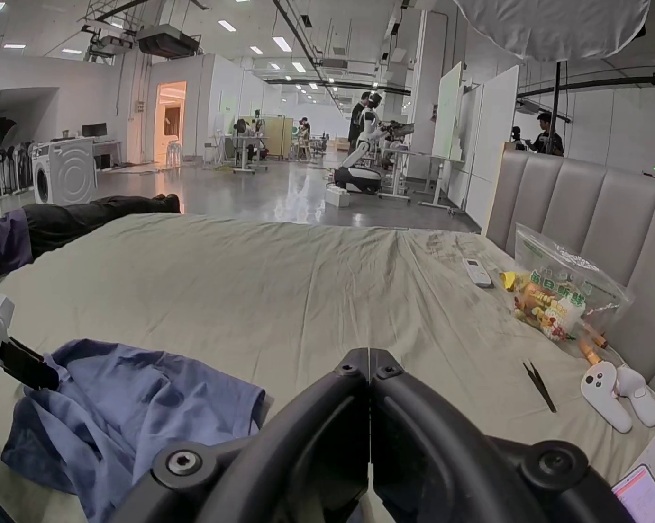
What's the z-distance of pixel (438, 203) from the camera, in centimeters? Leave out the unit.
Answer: 368.6
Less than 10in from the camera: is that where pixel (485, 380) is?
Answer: Nope.
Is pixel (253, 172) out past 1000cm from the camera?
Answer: Nope.
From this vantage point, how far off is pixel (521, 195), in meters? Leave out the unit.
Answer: 0.668
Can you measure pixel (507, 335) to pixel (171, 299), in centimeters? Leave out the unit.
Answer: 64.6
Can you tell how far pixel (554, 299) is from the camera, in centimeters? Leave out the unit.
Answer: 35.7
